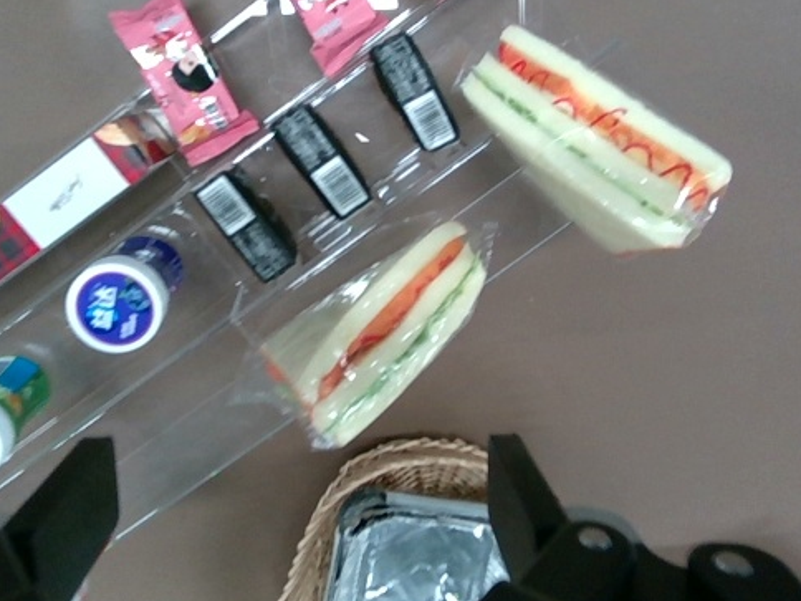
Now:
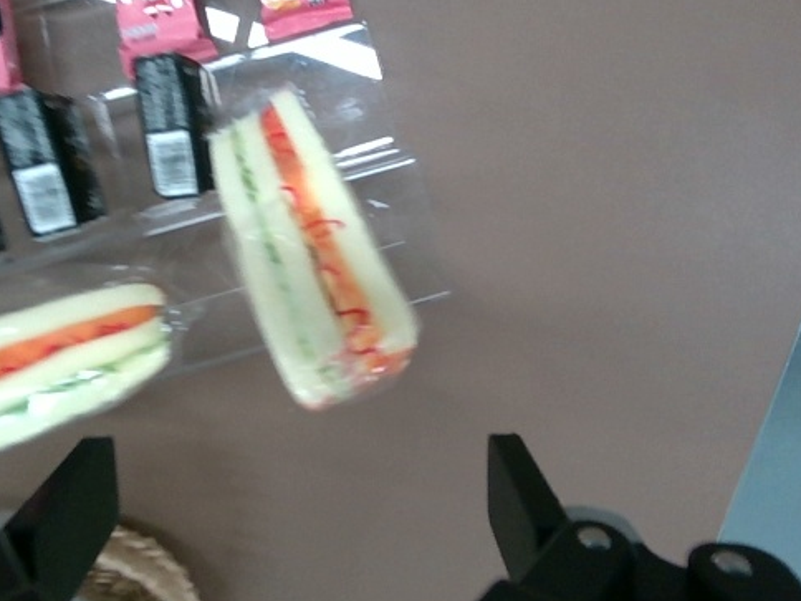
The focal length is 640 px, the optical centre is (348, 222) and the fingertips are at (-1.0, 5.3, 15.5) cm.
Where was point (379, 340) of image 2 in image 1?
[707, 181]
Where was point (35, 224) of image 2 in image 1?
[339, 209]
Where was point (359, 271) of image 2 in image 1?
[662, 138]
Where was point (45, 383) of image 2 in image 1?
[427, 315]
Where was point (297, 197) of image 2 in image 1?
[573, 104]
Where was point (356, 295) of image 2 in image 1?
[671, 156]
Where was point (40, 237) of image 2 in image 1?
[345, 218]
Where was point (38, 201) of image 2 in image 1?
[336, 190]
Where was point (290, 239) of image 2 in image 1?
[587, 136]
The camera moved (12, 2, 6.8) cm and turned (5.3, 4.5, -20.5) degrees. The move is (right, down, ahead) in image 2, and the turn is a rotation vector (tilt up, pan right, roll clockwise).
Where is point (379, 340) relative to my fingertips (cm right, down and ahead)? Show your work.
Match in image 1: (707, 181)
Lens distortion: small
Without the rotation = (707, 181) rotated by (-5.3, -4.5, 20.5) degrees = (629, 355)
Disparity in x = 629 - 379 = 250 px
Pixels from centre = 629 - 348 = 281 px
Depth = (focal length · move right - pixels from centre · move ahead) / disparity = (640 · 12 - 281 · 6.8) / 250 = (7680 - 1910.8) / 250 = 5769.2 / 250 = 23.1 cm
Right of the camera = (x - centre x) · depth / focal length = (379 - 348) · 23.1 / 640 = 1.1 cm
Down from the camera = (y - centre y) · depth / focal length = (340 - 222) · 23.1 / 640 = 4.3 cm
From the fingertips = (right, down, depth) - fingertips = (1.1, 4.3, 23.1) - (-1.0, 5.3, 15.5) = (2.1, -1.0, 7.6) cm
Between the fingers? no
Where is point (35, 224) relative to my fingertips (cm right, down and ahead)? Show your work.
Match in image 1: (339, 209)
Lens distortion: small
Without the rotation = (339, 209) rotated by (-5.3, -4.5, 20.5) degrees = (284, 256)
Disparity in x = 284 - 35 = 249 px
Pixels from centre = 284 - 348 = -64 px
Depth = (focal length · move right - pixels from centre · move ahead) / disparity = (640 · 12 - (-64) · 6.8) / 249 = (7680 - (-435.2)) / 249 = 8115.2 / 249 = 32.6 cm
Right of the camera ≈ -16.1 cm
Down from the camera ≈ 0.1 cm
From the fingertips = (right, down, depth) - fingertips = (-16.1, 0.1, 32.6) - (-1.0, 5.3, 15.5) = (-15.1, -5.2, 17.1) cm
Between the fingers? no
